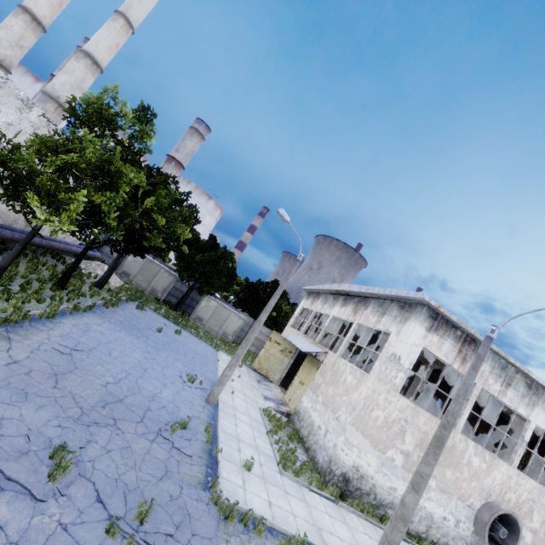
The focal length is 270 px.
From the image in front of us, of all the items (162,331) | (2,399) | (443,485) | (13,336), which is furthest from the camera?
(162,331)

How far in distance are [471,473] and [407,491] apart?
8.74 metres

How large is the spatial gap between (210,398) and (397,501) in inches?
399

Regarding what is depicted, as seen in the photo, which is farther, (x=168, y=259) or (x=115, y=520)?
(x=168, y=259)

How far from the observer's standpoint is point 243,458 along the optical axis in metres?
10.2

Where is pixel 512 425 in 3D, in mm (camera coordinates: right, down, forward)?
(16082, 10255, 18281)

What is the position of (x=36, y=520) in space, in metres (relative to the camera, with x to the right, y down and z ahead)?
(-4.17, 4.38, 4.81)

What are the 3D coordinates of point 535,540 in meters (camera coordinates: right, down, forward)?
(13.93, 14.20, 14.45)

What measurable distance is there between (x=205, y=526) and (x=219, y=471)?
2.08m

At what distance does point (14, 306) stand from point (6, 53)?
1374 inches

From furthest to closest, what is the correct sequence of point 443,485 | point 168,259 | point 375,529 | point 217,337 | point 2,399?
point 168,259 > point 217,337 > point 443,485 > point 375,529 > point 2,399

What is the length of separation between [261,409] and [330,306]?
10.5 metres

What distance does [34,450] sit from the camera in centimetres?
596

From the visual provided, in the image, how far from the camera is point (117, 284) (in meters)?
25.2

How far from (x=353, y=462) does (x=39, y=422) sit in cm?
1232

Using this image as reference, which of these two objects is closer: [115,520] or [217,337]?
[115,520]

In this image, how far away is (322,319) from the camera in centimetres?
3183

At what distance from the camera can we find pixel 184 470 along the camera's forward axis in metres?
8.14

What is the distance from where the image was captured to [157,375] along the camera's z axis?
42.4 feet

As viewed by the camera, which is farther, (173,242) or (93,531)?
(173,242)

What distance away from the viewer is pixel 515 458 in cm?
1440

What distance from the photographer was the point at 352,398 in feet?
47.0

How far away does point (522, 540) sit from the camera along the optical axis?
46.9 feet
